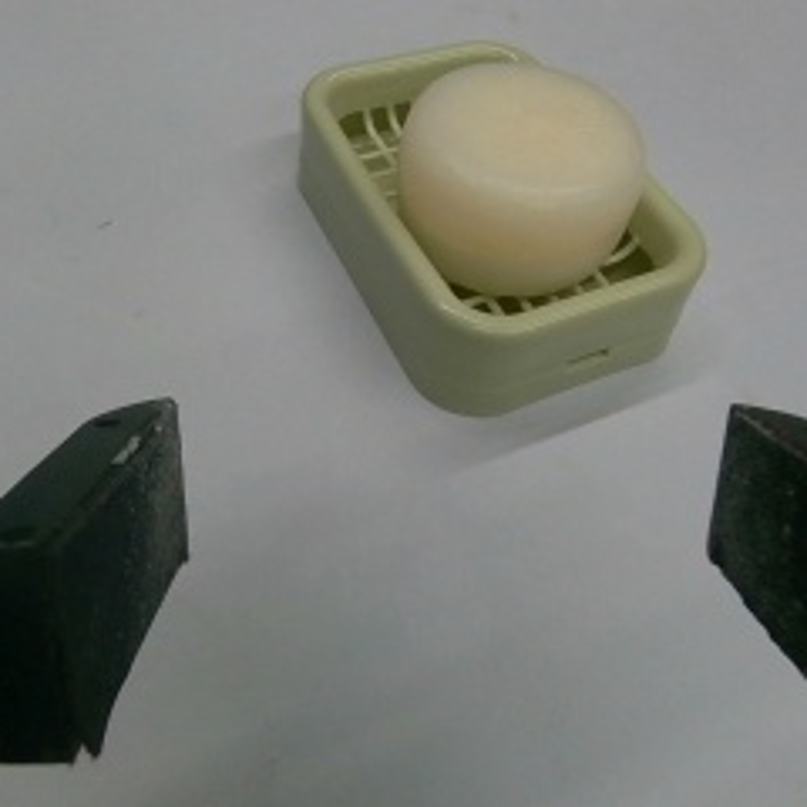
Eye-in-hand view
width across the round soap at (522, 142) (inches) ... 2.5
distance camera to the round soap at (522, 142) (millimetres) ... 186
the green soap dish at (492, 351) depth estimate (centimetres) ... 18.2
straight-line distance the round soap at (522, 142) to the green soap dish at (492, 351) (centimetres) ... 5.5
